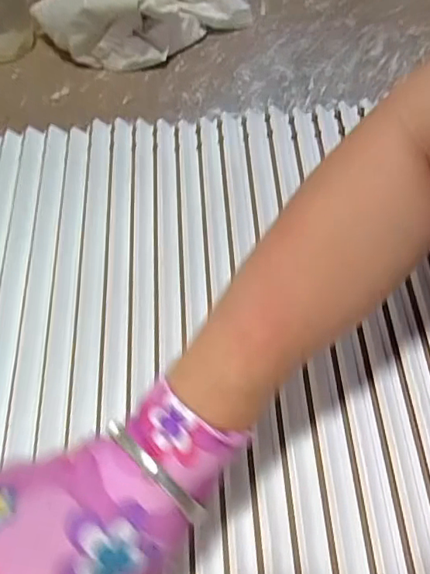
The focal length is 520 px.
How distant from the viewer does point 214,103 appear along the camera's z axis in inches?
22.06

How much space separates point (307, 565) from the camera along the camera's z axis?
11.49 inches

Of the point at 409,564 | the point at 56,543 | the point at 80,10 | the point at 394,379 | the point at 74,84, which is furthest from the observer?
the point at 74,84

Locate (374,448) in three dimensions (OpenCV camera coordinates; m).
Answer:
(0.102, 0.104, 0.326)

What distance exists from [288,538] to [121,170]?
34.0 cm

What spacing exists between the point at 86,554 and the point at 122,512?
0.073 feet

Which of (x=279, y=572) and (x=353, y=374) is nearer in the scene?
(x=279, y=572)

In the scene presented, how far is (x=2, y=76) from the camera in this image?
2.046 ft

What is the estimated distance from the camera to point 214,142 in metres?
0.48

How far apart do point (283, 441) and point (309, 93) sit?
374mm

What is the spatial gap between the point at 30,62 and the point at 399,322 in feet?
1.73

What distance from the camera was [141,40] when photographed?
57.4 cm

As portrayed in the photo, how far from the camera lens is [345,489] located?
1.031ft

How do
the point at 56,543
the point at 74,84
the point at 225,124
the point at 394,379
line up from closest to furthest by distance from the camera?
the point at 56,543, the point at 394,379, the point at 225,124, the point at 74,84

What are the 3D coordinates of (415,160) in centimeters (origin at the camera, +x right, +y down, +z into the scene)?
(9.4, -5.9, 24.4)

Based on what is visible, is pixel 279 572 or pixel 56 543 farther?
pixel 279 572

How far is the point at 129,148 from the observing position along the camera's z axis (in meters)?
0.49

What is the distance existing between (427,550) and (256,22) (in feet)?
1.86

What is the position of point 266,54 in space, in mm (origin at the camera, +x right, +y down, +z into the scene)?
(58, -261, 595)

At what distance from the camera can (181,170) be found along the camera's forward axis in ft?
1.61

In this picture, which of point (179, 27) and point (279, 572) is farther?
point (179, 27)

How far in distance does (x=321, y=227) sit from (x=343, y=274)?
0.03 meters

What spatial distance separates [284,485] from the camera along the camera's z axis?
31.5 cm
